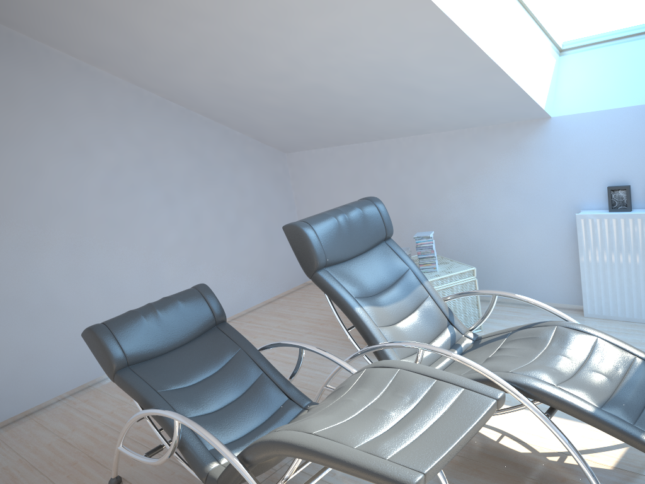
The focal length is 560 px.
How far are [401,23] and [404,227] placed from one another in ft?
7.83

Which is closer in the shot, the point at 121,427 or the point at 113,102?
the point at 121,427

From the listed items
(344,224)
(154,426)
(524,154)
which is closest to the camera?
(154,426)

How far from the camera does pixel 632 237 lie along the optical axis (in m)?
3.84

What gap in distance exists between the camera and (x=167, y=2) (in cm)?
339

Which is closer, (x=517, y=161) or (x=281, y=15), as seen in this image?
(x=281, y=15)

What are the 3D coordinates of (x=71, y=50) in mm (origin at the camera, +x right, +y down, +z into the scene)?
(-1944, -1481, 4327)

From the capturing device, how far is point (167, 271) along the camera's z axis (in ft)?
16.7

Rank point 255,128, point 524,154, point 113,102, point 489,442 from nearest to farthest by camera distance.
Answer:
1. point 489,442
2. point 524,154
3. point 113,102
4. point 255,128

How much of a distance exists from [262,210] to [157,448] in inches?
132

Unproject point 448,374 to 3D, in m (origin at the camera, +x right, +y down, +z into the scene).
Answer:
(0.50, 0.52, 2.21)

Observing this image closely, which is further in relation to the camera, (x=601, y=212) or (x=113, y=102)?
(x=113, y=102)

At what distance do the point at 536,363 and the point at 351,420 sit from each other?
101 centimetres

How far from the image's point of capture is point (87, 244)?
4.55m

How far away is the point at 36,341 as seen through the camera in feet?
14.0

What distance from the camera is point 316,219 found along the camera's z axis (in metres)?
3.13

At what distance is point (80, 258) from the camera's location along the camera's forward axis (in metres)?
4.52

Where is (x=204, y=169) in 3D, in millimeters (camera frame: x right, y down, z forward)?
(-1131, -691, 5350)

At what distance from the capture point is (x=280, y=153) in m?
6.05

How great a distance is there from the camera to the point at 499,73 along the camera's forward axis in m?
3.59

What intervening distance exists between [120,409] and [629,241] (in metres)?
3.79

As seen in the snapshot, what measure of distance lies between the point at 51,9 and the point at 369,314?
2.91 m

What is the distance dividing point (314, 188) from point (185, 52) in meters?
2.26
